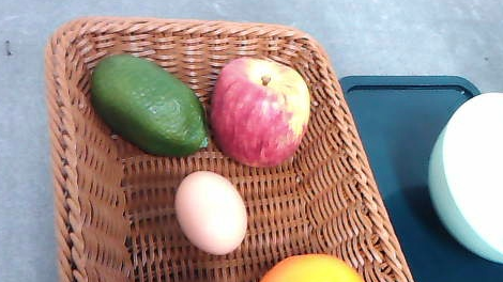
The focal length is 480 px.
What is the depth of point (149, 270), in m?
0.318
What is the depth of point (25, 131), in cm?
35.1
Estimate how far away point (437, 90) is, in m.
0.496
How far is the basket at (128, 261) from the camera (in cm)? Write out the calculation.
Real size ≈ 19.8 cm
Edge pixels: (58, 247), (391, 227)
Size in pixels = √((391 - 58)² + (247 - 227)²) = 334 px
Depth = focal length · real size / size in pixels = 480 · 19.8 / 334 = 28.5 cm
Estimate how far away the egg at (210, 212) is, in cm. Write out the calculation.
Real size ≈ 5.8 cm
Edge pixels: (186, 176), (235, 248)
Size in pixels = √((235 - 186)² + (248 - 176)²) = 87 px
Depth = focal length · real size / size in pixels = 480 · 5.8 / 87 = 32.0 cm
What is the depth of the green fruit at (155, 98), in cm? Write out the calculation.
Real size ≈ 5.5 cm
Edge pixels: (128, 140), (171, 75)
Size in pixels = √((171 - 128)² + (140 - 75)²) = 78 px
Depth = focal length · real size / size in pixels = 480 · 5.5 / 78 = 33.8 cm
